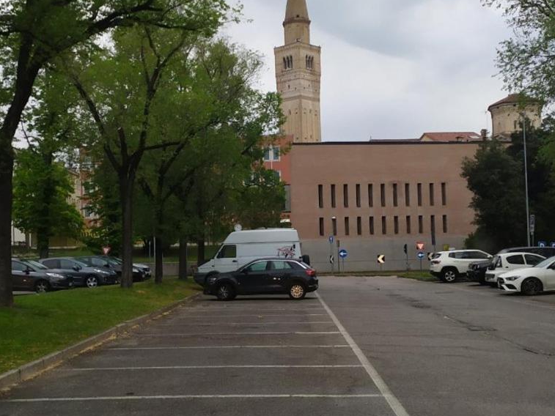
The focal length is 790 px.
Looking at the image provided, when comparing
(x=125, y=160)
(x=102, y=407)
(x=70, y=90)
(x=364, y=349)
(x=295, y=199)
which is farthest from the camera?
(x=295, y=199)

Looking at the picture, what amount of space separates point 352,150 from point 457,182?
10.7 meters

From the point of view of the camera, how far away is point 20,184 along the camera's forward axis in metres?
50.1

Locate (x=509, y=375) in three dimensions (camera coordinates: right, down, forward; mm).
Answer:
(3014, 2174, 10380)

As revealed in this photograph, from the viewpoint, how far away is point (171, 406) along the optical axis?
8.54 m

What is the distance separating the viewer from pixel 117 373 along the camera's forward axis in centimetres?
1104

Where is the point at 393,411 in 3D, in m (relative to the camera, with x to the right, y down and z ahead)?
(1.17, 2.06, 8.06)

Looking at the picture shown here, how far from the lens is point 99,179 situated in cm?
3328

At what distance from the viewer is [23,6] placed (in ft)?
50.5

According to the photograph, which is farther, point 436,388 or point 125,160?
point 125,160

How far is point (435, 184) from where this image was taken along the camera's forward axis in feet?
255

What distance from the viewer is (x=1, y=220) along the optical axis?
668 inches

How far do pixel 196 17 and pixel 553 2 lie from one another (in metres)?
16.1

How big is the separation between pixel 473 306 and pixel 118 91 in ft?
42.5

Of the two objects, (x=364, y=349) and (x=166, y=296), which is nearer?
(x=364, y=349)

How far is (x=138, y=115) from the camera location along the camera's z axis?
25.2m

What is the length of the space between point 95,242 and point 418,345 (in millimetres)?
54831

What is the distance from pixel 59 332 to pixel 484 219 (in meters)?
49.0

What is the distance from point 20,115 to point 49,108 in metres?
4.94

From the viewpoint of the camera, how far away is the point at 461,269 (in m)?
41.4

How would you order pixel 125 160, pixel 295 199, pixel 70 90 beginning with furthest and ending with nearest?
pixel 295 199 → pixel 125 160 → pixel 70 90

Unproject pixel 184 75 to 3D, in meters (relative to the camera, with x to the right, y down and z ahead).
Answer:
(-3.32, -4.72, 28.09)

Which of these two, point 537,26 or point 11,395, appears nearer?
point 11,395
